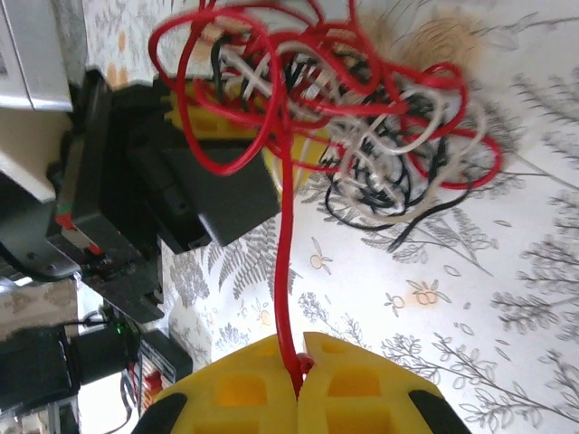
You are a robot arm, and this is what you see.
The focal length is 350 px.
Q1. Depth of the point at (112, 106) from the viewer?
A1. 0.136 m

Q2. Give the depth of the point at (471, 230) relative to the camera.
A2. 0.133 m

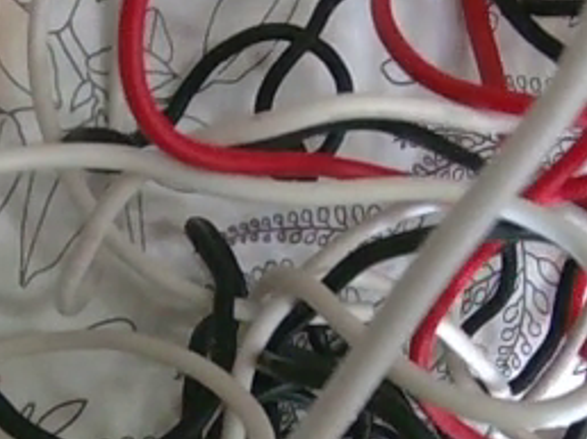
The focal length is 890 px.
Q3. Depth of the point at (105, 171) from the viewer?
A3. 0.091 m

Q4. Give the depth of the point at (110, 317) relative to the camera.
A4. 0.091 m

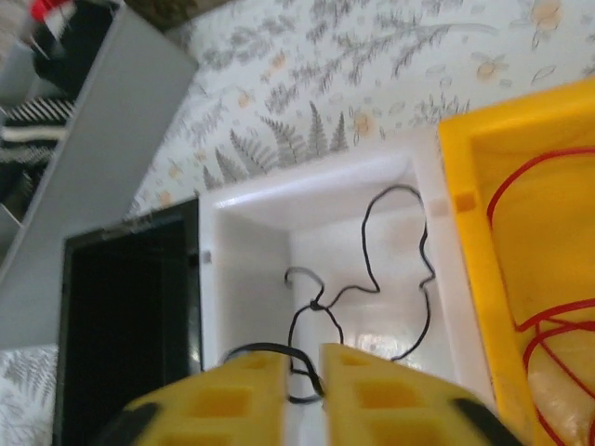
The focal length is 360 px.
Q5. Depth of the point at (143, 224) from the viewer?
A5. 0.211 m

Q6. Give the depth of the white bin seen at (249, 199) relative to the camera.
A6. 0.181 m

